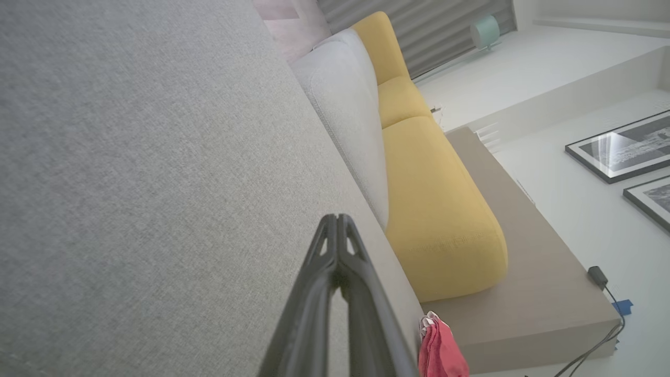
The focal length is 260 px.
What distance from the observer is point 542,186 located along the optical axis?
1443 millimetres

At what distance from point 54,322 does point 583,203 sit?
1.783 meters

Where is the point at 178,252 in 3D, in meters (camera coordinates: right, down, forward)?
(-0.097, 0.033, 0.157)

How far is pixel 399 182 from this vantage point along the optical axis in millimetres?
1125

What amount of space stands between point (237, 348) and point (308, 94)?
0.573m

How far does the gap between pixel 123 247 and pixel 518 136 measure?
231.5cm

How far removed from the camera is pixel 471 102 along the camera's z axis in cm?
207.2

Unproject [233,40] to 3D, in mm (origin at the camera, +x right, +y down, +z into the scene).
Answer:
(-113, -178, 279)

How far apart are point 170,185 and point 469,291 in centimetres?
99.1

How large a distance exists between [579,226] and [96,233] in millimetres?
1645

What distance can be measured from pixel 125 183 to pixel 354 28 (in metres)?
2.901

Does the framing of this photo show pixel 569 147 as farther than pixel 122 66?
Yes

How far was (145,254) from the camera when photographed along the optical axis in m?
0.142

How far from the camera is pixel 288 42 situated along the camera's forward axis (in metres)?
1.577

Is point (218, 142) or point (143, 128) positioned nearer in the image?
point (143, 128)

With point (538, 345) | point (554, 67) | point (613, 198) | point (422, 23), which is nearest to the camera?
point (538, 345)

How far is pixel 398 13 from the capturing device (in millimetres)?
2999

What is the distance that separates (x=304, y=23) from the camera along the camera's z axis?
6.846 ft

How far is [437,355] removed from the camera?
471mm

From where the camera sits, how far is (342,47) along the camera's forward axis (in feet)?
4.110

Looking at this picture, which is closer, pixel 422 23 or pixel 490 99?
pixel 490 99

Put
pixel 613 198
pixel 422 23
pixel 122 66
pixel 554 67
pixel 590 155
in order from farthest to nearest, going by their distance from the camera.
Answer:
pixel 422 23 > pixel 554 67 > pixel 590 155 > pixel 613 198 > pixel 122 66

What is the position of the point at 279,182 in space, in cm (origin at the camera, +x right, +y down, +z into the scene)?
(-5.7, -1.8, 26.3)
